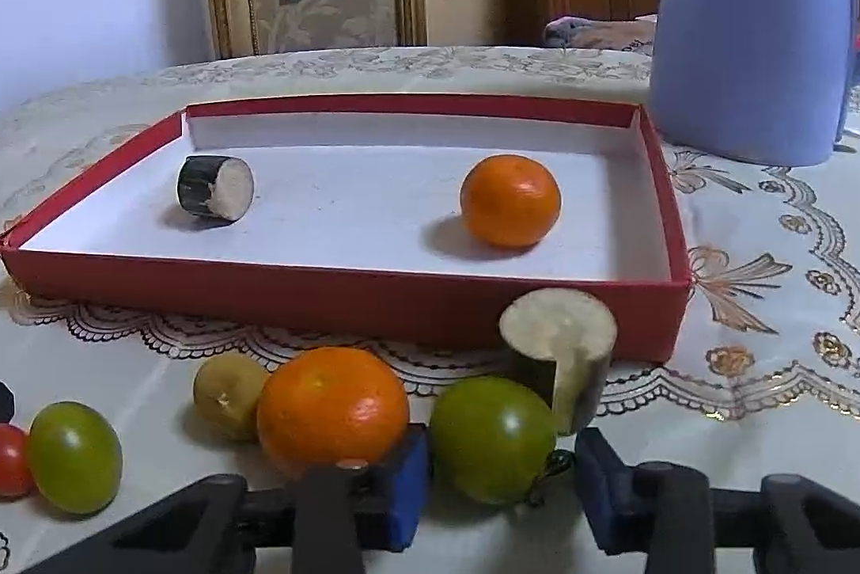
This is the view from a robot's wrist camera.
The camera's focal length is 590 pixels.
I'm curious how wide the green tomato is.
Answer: That'd be about 0.033 m.
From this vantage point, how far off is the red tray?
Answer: The depth is 0.205 m.
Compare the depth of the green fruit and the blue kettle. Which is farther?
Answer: The blue kettle is the more distant one.
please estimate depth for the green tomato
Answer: Estimated at 0.145 m.
